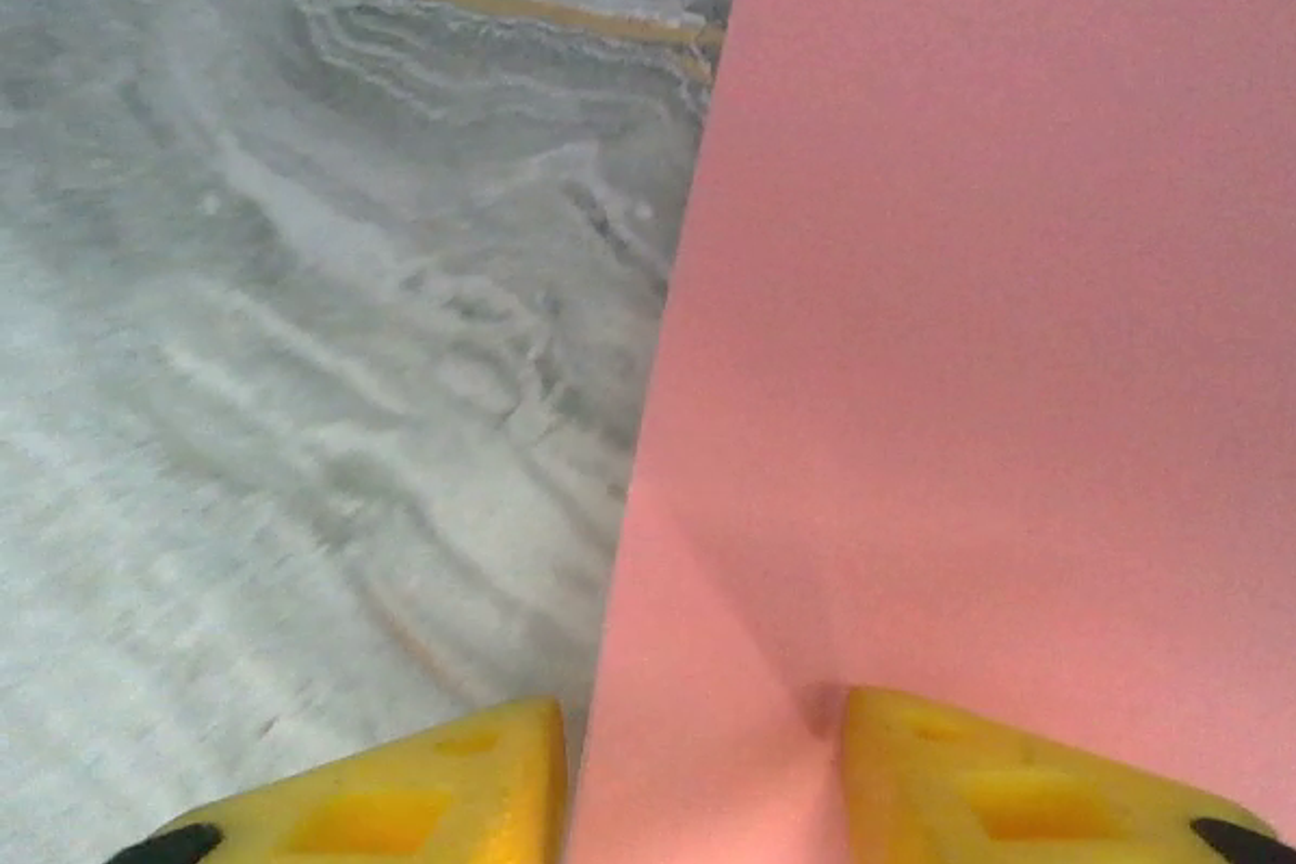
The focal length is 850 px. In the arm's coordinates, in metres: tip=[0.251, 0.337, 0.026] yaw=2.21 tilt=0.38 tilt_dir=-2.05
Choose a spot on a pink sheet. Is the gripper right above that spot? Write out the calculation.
Pink sheet: pixel (1013, 440)
Going straight down, the gripper lands at: (716, 703)
Gap right in the picture ≈ 0.033 m
Gap up in the picture ≈ 0.031 m
Picture right, in the arm's axes = (cos(yaw), sin(yaw)) = (cos(2.21), sin(2.21)) = (-0.597, 0.803)
Picture up, in the arm's axes = (-sin(yaw), cos(yaw)) = (-0.803, -0.597)
Move = gap right × picture right + gap up × picture up = 0.033 × (-0.597, 0.803) + 0.031 × (-0.803, -0.597) = (-0.045, 0.008) m
New position = tip + move = (0.251, 0.337) + (-0.045, 0.008) = (0.206, 0.345) m
Length of the move = √((-0.045)² + 0.008²) = 0.046 m
Lined up (within 0.02 m)? 0.046 ≥ 0.02, so no
